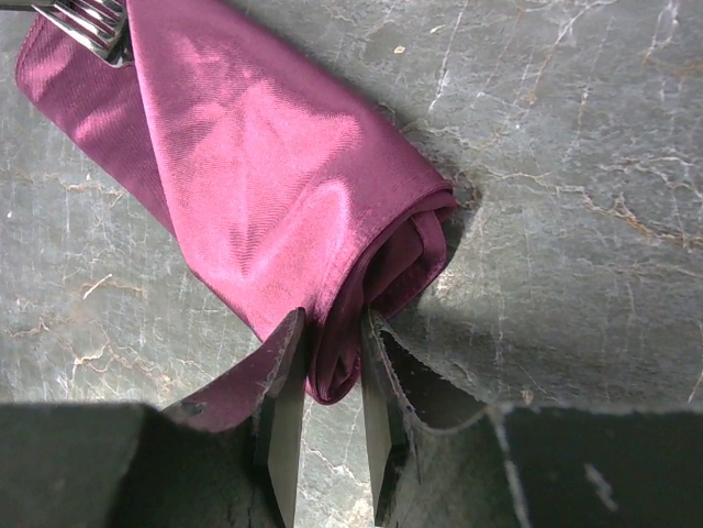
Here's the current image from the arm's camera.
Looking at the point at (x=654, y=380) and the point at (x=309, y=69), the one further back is the point at (x=309, y=69).
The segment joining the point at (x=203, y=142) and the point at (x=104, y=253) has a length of 11.5 centimetres.
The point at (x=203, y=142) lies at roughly 16.9 centimetres from the camera.
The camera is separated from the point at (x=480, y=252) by 13.6 centimetres.
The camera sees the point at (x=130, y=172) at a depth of 21.4 centimetres.
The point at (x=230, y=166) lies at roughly 16.3 centimetres from the camera.
